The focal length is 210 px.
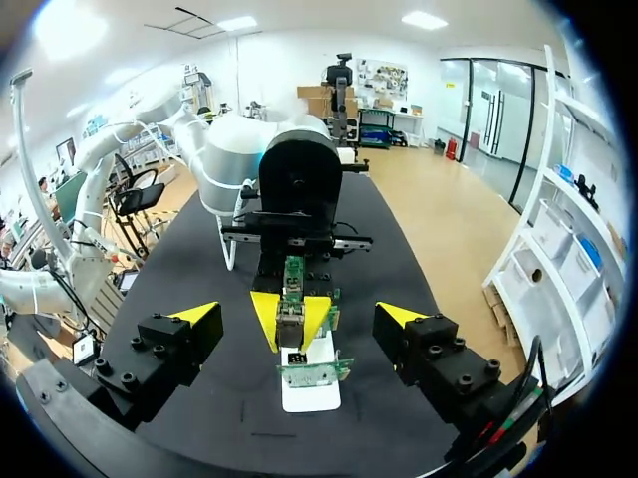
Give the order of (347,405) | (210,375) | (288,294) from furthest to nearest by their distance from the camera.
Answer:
(210,375) > (347,405) > (288,294)

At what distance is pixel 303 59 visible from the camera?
9.164ft

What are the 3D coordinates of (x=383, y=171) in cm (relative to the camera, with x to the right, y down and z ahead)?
(101.9, -81.9, 260.2)

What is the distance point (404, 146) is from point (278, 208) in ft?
14.186

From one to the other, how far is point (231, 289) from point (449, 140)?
4595mm

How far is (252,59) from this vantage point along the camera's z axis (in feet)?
8.981

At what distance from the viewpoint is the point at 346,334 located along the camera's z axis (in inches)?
12.15

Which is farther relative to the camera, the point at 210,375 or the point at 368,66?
the point at 368,66

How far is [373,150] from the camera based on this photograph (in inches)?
131.21

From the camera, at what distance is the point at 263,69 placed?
2867 mm

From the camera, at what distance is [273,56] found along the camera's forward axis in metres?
2.727

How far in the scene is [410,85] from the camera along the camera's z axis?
10.336 ft

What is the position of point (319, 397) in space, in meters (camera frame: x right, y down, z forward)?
(0.017, 0.224, 0.222)

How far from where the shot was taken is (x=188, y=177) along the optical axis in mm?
2813

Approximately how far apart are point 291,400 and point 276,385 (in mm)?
34

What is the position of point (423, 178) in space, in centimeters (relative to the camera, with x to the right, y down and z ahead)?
(155.0, -72.7, 244.2)

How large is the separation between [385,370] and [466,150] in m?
4.504

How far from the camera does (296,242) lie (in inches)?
7.25

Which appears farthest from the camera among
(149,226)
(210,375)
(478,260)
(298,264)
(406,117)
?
(406,117)

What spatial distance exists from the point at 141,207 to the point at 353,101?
3.332 meters

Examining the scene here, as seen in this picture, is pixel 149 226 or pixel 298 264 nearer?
pixel 298 264

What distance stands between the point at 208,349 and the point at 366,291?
1.100 feet
